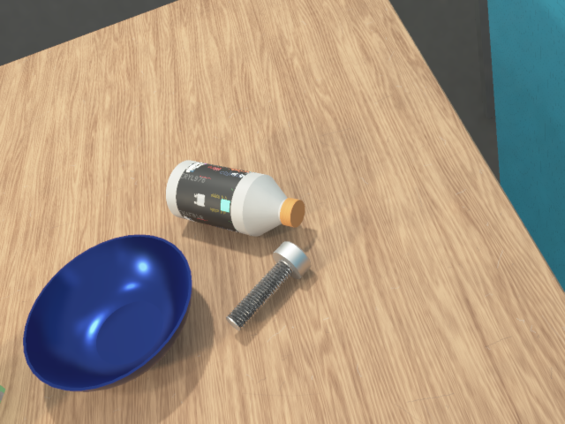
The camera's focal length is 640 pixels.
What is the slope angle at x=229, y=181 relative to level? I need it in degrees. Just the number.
3
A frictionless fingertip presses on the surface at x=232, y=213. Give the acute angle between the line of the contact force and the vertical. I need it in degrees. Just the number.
60
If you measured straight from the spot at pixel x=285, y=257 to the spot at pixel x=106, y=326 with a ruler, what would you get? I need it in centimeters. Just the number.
21.5
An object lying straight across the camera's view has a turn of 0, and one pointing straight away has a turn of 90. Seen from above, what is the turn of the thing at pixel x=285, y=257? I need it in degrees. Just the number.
47
